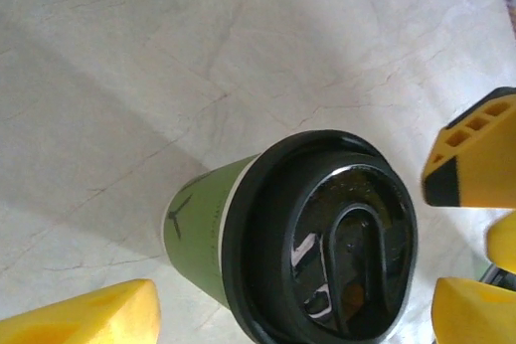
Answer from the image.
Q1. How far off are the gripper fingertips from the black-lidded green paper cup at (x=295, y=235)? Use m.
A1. 0.042 metres

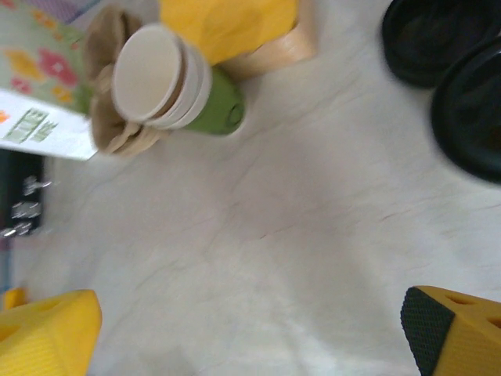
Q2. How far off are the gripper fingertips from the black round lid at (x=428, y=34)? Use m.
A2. 0.287 metres

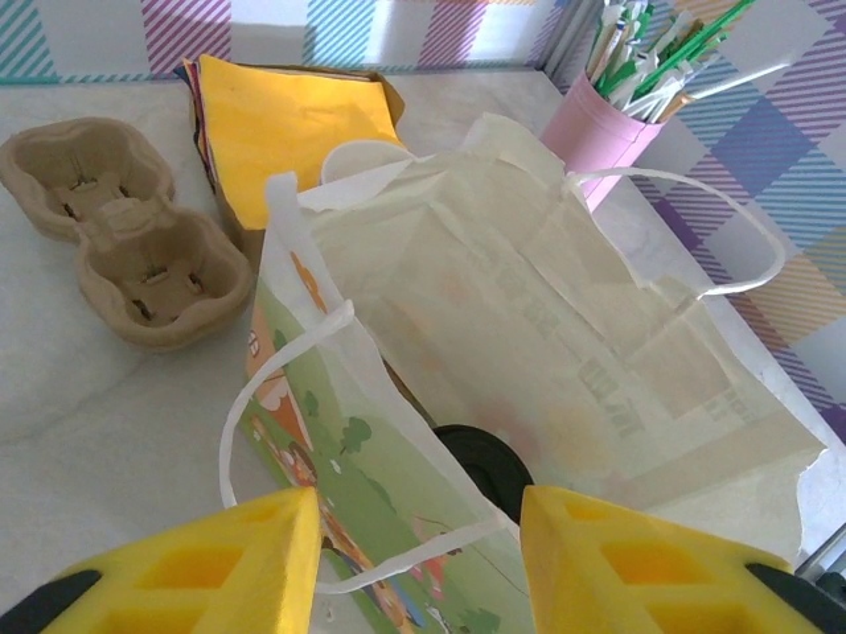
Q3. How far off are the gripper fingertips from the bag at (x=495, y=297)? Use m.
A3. 0.223 metres

